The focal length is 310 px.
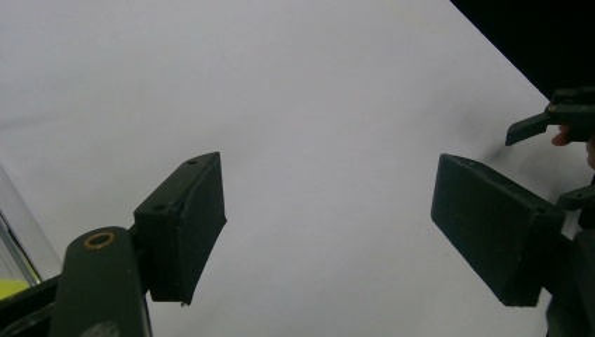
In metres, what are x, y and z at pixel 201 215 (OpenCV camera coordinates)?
(-0.026, 0.013, 0.082)

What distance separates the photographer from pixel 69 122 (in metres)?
0.197

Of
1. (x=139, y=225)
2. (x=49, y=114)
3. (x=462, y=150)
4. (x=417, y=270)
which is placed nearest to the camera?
(x=139, y=225)

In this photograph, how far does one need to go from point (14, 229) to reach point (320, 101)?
23.3 cm

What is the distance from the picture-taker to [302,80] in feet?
0.939

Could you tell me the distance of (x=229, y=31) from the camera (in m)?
0.277

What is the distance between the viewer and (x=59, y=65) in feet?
0.687

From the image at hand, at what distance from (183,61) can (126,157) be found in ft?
0.311

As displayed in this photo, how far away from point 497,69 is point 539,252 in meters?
0.454

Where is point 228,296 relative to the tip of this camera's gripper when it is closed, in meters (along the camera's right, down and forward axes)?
(-0.053, 0.078, 0.077)

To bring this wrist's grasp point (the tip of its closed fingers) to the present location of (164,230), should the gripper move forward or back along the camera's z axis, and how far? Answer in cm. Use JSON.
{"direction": "back", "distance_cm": 4.4}

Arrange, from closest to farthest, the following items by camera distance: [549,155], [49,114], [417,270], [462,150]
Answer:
[49,114], [417,270], [462,150], [549,155]

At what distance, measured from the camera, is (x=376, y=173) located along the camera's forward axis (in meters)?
0.272

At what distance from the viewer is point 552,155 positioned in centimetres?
38.9

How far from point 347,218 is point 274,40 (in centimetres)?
18.3

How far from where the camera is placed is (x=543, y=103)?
0.438 metres

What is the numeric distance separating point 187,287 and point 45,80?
0.210m

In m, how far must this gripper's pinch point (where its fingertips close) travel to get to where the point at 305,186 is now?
0.129

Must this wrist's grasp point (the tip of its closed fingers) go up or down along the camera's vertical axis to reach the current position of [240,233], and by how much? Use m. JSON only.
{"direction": "down", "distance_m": 0.042}

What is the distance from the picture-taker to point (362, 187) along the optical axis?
260 mm

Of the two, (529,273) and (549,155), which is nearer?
(529,273)

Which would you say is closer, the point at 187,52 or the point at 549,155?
the point at 187,52

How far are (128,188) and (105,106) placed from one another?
64 millimetres

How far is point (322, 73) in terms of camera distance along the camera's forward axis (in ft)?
0.983

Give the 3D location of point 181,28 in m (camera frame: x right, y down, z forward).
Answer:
(-0.099, -0.119, 0.259)

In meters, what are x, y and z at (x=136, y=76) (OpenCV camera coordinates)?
(-0.120, -0.069, 0.226)

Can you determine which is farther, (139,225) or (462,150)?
(462,150)
